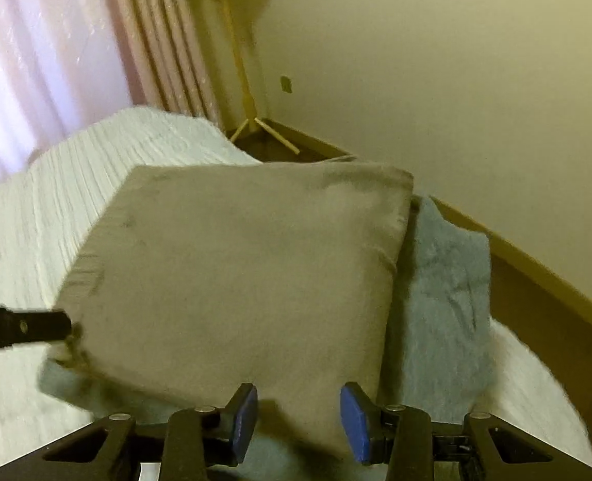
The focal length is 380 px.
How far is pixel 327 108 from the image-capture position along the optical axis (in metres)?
1.623

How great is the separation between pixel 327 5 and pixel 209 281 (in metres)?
1.481

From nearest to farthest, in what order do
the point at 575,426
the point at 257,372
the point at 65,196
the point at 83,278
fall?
the point at 257,372
the point at 83,278
the point at 575,426
the point at 65,196

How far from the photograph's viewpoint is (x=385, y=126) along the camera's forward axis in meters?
1.401

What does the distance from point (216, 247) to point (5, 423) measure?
444mm

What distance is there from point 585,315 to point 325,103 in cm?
130.6

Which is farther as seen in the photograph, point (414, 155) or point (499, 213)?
point (414, 155)

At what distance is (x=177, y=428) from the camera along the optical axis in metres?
0.079

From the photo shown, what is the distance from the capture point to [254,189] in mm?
225

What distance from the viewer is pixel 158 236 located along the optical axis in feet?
0.669

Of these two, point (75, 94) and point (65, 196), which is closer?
point (65, 196)

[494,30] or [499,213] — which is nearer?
[494,30]

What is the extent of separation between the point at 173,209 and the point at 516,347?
36.0cm

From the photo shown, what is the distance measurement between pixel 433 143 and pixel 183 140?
839mm

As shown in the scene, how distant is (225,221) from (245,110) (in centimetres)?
181.4

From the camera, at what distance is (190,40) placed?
61.58 inches

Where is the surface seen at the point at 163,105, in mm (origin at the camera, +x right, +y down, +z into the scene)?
(-606, -646, 1653)

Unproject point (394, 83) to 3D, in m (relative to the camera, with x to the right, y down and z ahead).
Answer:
(0.343, -0.569, 1.261)

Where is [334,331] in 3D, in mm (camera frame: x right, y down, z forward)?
(16, 37, 152)

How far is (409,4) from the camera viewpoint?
3.381ft

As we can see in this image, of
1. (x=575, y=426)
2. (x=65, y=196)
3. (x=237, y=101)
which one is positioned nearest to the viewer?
(x=575, y=426)

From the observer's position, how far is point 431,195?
1.377 m

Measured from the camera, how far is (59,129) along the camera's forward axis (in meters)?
1.439
